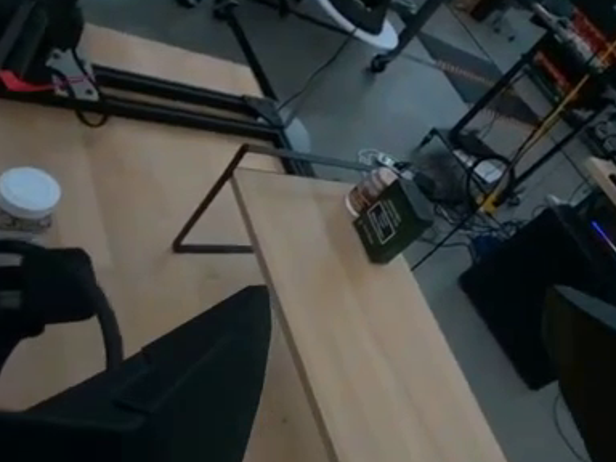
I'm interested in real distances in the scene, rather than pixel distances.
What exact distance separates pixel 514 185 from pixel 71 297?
273.0 cm

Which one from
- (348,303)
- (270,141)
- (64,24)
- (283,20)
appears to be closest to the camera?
(348,303)

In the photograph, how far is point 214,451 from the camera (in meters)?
0.08

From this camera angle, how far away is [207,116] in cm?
78.2

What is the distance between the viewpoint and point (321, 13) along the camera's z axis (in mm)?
3345

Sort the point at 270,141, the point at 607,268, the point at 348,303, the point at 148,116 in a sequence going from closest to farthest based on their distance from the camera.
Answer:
the point at 348,303 → the point at 148,116 → the point at 270,141 → the point at 607,268

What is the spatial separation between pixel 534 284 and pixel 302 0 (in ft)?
7.43

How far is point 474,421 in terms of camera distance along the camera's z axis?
1.655 feet

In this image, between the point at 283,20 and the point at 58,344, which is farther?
the point at 283,20

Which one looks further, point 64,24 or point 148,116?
point 148,116

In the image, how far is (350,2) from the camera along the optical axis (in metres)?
1.81

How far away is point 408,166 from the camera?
277.9 centimetres

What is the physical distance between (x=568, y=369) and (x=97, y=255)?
544 millimetres

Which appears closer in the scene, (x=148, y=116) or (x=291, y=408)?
(x=291, y=408)

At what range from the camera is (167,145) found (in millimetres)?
724

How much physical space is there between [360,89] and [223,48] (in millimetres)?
893

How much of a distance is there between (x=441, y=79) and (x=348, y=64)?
3.723 feet

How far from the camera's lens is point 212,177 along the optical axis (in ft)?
2.41

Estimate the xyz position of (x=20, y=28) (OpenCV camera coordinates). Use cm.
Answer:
(-13.9, -9.9, 26.3)

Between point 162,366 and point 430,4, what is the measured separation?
3.34 m

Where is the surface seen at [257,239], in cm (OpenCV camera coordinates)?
(-4.6, 0.8, 49.7)

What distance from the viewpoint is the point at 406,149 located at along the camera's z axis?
9.483ft

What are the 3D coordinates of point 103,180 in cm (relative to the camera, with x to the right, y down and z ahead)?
(-23.6, -5.9, 62.9)
